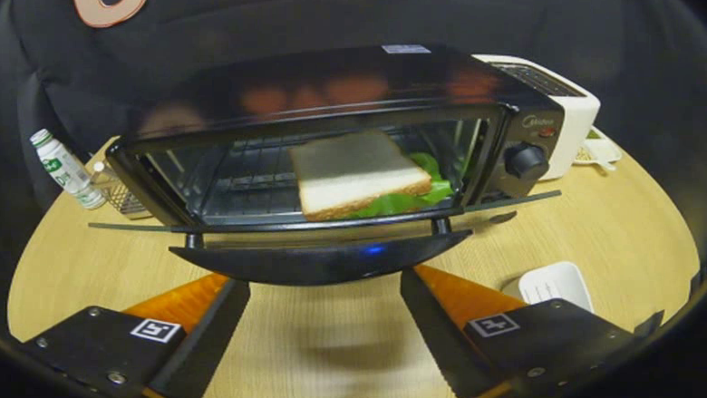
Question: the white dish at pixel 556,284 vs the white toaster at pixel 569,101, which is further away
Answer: The white toaster.

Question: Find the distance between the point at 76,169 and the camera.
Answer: 13.8 inches.

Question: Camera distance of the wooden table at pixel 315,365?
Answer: 8.8 inches.

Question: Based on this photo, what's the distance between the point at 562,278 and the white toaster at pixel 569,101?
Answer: 9.0 inches.

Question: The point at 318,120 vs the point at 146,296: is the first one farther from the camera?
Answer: No.

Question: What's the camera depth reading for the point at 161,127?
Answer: 7.8 inches.

